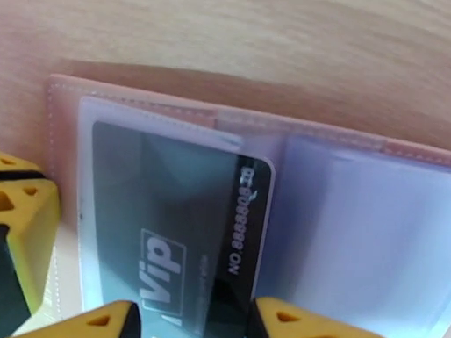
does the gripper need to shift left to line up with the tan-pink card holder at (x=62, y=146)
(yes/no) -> Yes.
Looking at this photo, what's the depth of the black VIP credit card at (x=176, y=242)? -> It's roughly 95 mm from the lens.
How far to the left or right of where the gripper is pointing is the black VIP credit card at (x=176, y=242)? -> My estimate is 5 mm to the left.
